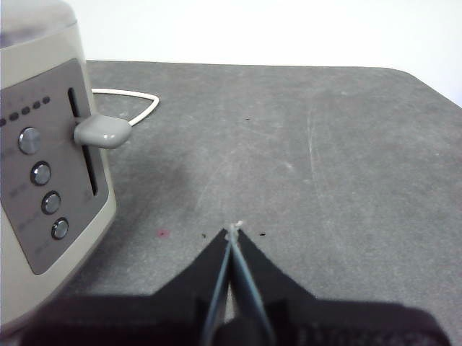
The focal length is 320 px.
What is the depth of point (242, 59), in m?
0.74
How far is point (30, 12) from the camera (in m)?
0.17
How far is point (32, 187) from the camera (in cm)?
18.0
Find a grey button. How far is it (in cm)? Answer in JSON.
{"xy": [60, 227], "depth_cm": 20.5}
